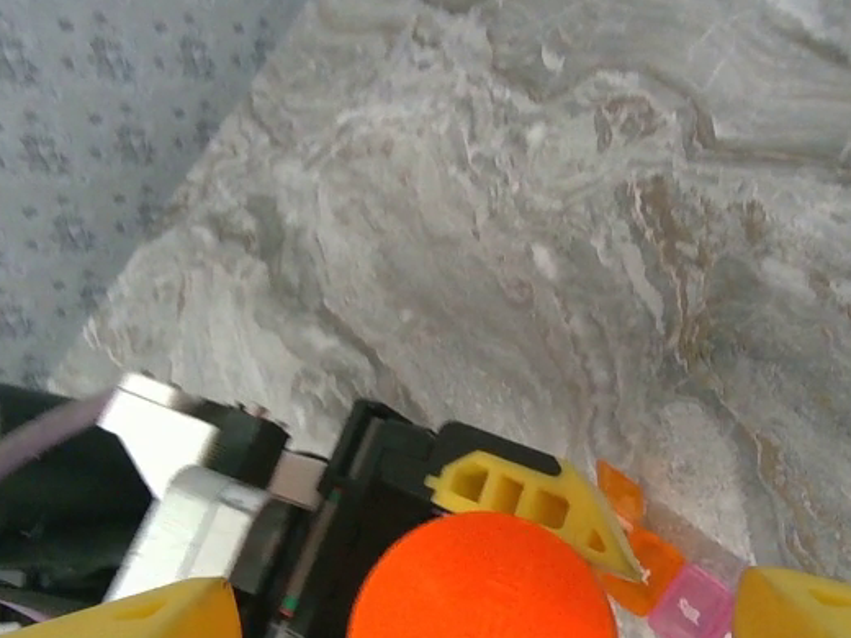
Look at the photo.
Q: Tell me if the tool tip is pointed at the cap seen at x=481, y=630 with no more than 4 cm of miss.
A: Yes
